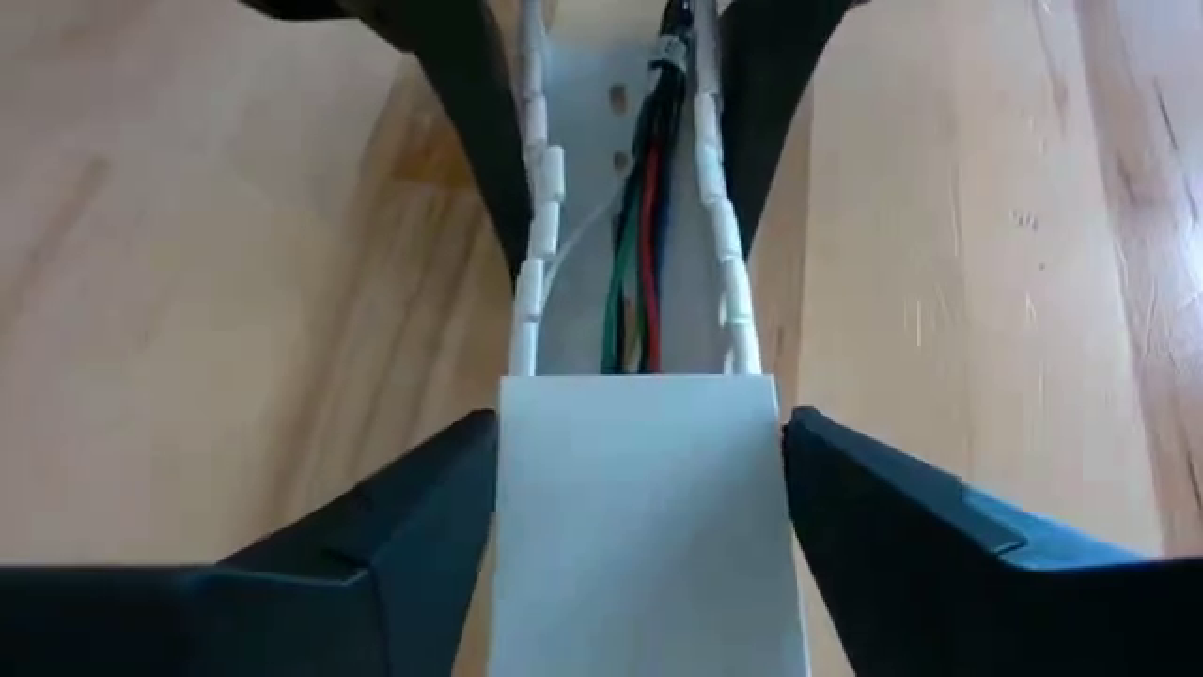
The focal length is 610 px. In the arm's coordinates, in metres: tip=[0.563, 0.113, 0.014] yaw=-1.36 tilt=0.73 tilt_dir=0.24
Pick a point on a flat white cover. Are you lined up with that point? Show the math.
Flat white cover: at (640, 508)
Spot straight below the gripper: (657, 442)
Offset right in the picture: about -0.004 m
Offset up in the picture: about -0.013 m
Picture right, in the arm's axes = (cos(yaw), sin(yaw)) = (cos(-1.36), sin(-1.36)) = (0.209, -0.978)
Picture up, in the arm's axes = (-sin(yaw), cos(yaw)) = (0.978, 0.209)
Move = offset right * picture right + offset up * picture up = -0.004 * (0.209, -0.978) + (-0.013) * (0.978, 0.209) = (-0.014, 0.001) m
New position = tip + move = (0.563, 0.113) + (-0.014, 0.001) = (0.549, 0.114) m
Distance to move = sqrt((-0.014)^2 + 0.001^2) = 0.014 m
Lined up (within 0.02 m)? 0.014 < 0.02, so yes
